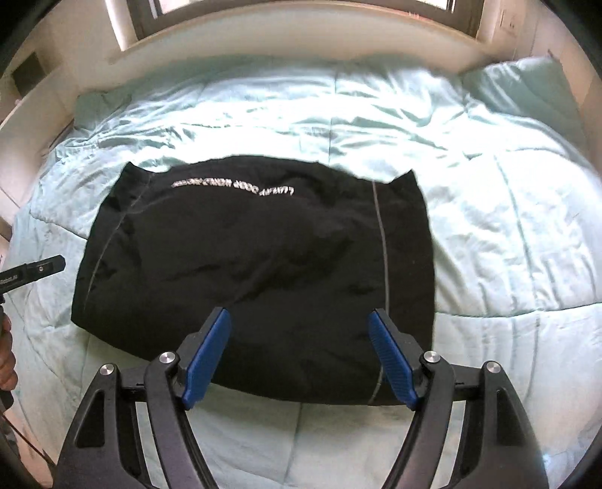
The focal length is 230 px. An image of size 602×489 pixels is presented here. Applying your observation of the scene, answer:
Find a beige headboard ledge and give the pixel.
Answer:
[301,34]

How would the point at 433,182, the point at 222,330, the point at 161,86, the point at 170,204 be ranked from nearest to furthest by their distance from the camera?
the point at 222,330 → the point at 170,204 → the point at 433,182 → the point at 161,86

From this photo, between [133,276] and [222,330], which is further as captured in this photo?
[133,276]

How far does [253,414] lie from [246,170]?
29.5cm

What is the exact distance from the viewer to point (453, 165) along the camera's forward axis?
0.357 metres

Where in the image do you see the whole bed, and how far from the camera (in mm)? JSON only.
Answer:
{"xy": [489, 233], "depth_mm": 286}

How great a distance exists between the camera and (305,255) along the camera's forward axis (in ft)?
0.762

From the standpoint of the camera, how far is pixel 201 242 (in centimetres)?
22.8

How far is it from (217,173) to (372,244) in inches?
8.22

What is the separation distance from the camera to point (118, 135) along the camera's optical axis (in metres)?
0.462

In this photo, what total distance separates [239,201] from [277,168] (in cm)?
6.7

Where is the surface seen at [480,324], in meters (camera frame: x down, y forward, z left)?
(0.107, 0.243, -0.256)

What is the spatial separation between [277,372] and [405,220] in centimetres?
22.3

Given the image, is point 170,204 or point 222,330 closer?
point 222,330

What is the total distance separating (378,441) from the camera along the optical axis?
7.39 inches

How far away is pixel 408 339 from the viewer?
0.079m

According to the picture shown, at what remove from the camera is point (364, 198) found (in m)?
0.292

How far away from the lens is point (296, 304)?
0.700 feet

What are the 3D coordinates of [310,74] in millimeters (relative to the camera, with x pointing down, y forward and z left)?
(-450, 473, -26)

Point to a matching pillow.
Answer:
(523,87)
